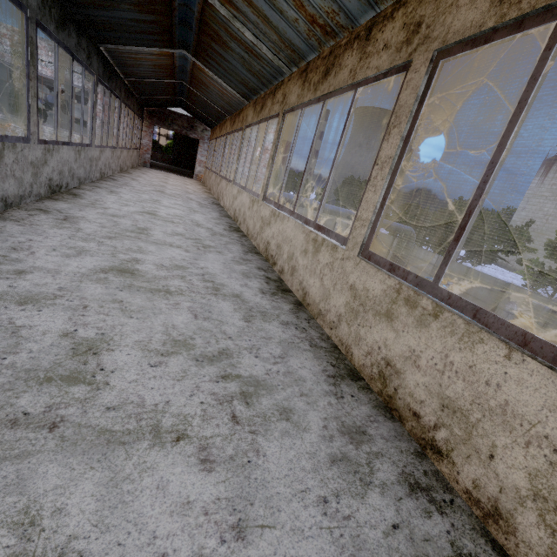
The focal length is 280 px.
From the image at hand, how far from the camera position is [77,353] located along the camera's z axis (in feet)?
5.33

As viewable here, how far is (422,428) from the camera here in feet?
5.46

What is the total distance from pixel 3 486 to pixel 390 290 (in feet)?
7.11

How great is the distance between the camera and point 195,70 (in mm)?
7527

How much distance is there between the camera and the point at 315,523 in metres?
1.13

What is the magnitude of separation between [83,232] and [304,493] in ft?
12.2

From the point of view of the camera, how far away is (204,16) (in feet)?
14.9

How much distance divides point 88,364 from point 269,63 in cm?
530

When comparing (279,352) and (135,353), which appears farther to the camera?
(279,352)

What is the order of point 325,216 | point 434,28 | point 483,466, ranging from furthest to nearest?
point 325,216 > point 434,28 > point 483,466

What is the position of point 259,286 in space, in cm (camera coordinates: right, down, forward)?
(-23, 10, 337)

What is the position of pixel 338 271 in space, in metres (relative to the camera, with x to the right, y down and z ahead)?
(0.58, -0.06, 2.65)

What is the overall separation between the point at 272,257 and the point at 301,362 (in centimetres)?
239

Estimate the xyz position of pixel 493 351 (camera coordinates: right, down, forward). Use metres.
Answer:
(1.06, 0.36, 1.37)

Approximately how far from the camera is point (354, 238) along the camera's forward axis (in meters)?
2.49

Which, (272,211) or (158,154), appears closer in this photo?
(272,211)

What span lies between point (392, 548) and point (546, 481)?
68 cm

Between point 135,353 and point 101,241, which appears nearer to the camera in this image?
point 135,353

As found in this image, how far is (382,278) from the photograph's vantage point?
212cm

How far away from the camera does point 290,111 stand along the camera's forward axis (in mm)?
4504

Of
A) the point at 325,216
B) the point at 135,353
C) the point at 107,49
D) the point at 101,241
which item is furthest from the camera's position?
the point at 325,216

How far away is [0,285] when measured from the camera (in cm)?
203

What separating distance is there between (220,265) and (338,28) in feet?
9.97
